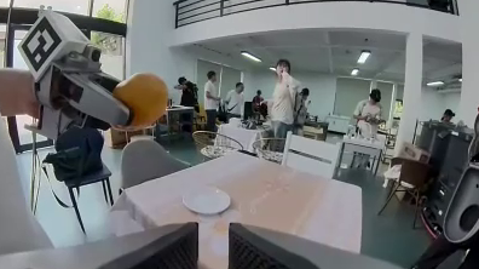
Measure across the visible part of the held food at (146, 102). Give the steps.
True span ≈ 6.4 cm
Opposite edges: (132, 75), (156, 122)
Span in the image = √((156 − 132)² + (122 − 75)²) = 53 px
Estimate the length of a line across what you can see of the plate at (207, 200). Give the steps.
True span ≈ 15.8 cm
Opposite edges: (182, 201), (230, 201)
Span in the image = 230 − 182 = 48 px
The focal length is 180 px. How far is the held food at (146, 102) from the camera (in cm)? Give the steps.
Depth = focal length × true span / span in the image = 180 × 6.4 / 53 = 21.7 cm
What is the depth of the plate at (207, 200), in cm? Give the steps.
Depth = focal length × true span / span in the image = 180 × 15.8 / 48 = 59.2 cm
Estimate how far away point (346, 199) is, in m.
0.60
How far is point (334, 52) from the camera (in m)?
4.05
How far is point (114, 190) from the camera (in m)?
1.91
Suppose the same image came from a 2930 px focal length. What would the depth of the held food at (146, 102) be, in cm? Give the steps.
Depth = focal length × true span / span in the image = 2930 × 6.4 / 53 = 353.8 cm
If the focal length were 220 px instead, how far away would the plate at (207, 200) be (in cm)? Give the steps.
Depth = focal length × true span / span in the image = 220 × 15.8 / 48 = 72.4 cm
